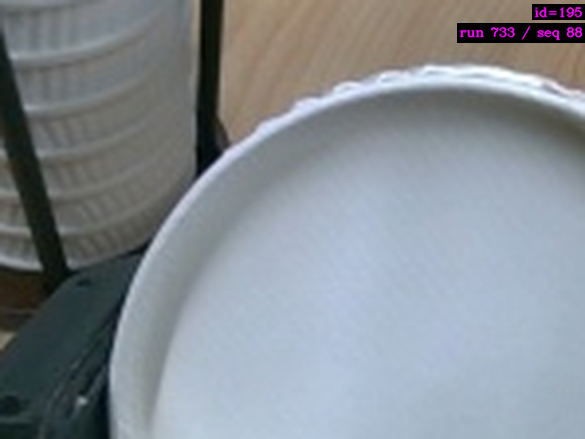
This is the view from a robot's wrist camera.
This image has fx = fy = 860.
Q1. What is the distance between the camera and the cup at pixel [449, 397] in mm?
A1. 77 millimeters or so.

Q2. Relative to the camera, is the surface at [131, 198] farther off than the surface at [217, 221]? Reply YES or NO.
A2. YES.

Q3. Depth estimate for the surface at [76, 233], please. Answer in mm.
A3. Looks like 229 millimeters.

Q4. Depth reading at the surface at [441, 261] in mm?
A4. Maybe 77 millimeters.

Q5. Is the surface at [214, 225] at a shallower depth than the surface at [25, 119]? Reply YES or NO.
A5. YES.

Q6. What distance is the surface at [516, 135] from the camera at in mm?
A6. Approximately 74 millimeters.

